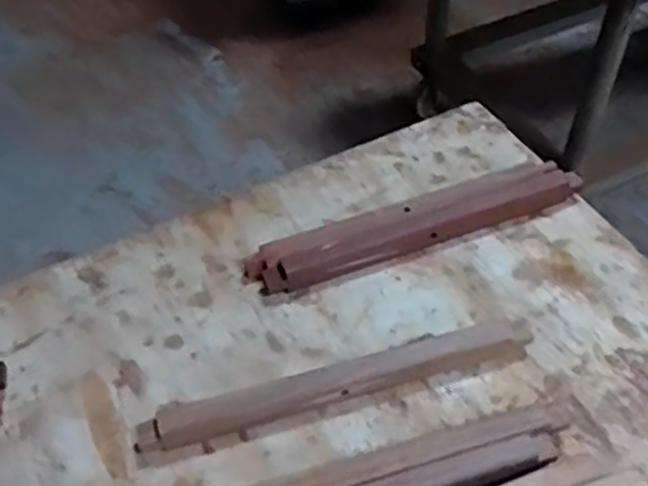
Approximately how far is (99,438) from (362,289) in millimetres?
251

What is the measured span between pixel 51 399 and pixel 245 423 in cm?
16.3

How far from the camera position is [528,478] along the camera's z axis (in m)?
0.51

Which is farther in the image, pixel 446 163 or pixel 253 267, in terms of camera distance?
pixel 446 163

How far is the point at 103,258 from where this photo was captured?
2.299 ft

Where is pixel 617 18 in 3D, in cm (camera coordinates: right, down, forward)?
(51.5, -39.4, 130.2)

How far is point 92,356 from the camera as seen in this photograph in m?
0.62

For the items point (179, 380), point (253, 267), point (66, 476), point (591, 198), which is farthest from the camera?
point (591, 198)

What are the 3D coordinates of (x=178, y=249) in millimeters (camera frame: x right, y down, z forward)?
(-138, 6, 701)

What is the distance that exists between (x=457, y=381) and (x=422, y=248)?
0.14 meters

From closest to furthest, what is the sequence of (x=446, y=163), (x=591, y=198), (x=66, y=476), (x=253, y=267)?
1. (x=66, y=476)
2. (x=253, y=267)
3. (x=446, y=163)
4. (x=591, y=198)

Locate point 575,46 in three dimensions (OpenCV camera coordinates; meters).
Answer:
(0.764, -0.598, 2.261)

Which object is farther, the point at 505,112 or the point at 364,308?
the point at 505,112

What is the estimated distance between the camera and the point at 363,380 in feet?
1.90

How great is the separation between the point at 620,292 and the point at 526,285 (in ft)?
0.26

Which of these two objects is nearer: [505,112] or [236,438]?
[236,438]

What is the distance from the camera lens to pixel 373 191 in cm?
74.7

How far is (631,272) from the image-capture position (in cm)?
66.1

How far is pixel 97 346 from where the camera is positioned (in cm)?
62.9

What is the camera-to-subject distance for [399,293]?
65.8 centimetres

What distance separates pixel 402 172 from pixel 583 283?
0.21m

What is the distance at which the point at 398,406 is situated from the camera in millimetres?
583

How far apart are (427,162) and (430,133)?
44 millimetres
